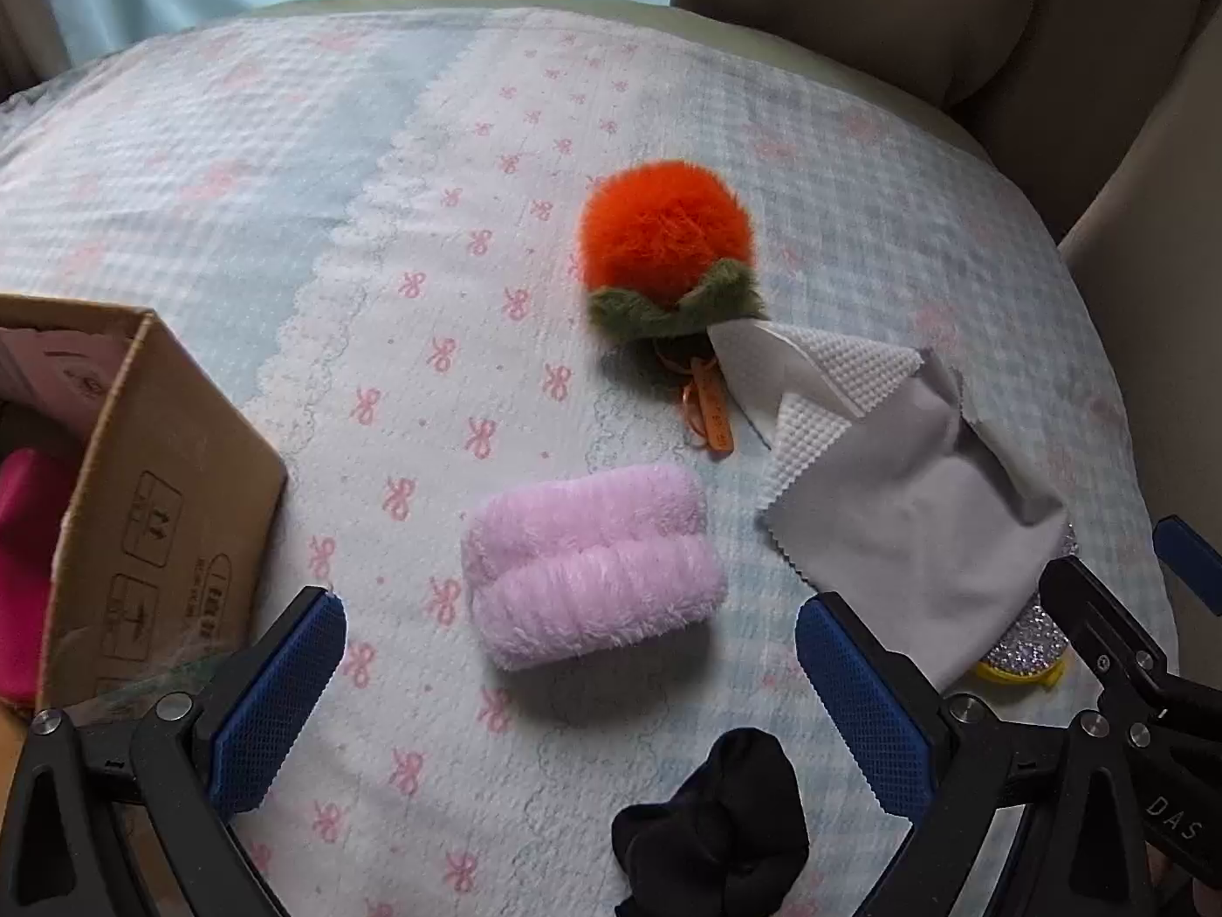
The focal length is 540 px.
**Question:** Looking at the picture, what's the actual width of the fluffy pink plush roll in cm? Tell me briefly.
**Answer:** That'd be about 4.6 cm.

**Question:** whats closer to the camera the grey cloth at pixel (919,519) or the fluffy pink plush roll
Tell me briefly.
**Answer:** That would be the fluffy pink plush roll.

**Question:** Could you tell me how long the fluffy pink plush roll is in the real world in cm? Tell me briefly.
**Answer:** About 7.0 cm, I think.

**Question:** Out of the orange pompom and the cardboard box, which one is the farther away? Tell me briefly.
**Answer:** My answer is the orange pompom.

